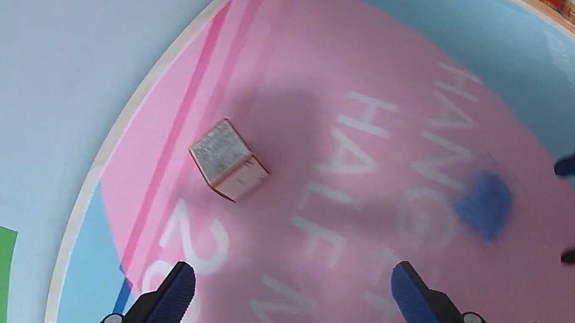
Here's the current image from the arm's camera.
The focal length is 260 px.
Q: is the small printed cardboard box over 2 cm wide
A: yep
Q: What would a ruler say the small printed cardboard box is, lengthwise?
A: 5.8 cm
